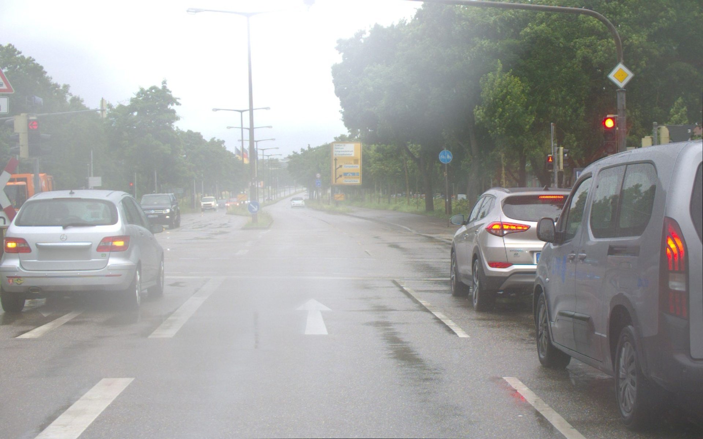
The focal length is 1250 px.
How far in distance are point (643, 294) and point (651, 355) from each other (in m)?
0.36

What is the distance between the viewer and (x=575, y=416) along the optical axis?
342 inches

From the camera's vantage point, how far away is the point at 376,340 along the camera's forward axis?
42.3 ft

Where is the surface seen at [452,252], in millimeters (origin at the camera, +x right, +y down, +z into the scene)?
(1307, 468, 15873)

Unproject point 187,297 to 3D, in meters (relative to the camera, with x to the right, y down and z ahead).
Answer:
(-2.39, 1.21, 18.55)

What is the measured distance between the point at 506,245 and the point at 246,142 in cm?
4271

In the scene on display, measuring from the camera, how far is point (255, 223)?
184 ft

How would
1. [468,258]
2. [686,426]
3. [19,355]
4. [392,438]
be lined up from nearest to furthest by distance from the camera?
[686,426] → [392,438] → [19,355] → [468,258]

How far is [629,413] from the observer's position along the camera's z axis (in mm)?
7233

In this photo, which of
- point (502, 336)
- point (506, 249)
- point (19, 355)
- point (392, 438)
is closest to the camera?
point (392, 438)

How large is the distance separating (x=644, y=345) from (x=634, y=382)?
22 cm

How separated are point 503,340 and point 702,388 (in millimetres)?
6048

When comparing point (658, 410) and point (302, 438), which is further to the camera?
point (302, 438)

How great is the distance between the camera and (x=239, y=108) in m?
57.3

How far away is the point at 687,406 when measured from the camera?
7144 millimetres

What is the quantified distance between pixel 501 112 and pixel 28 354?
151 feet

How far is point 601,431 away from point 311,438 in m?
1.78

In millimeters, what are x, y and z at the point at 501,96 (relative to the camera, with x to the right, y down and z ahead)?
(6768, -5227, 55804)

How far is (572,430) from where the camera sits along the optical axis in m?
7.39

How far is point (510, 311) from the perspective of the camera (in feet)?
51.7

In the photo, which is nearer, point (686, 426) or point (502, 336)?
point (686, 426)

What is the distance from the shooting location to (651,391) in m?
7.34
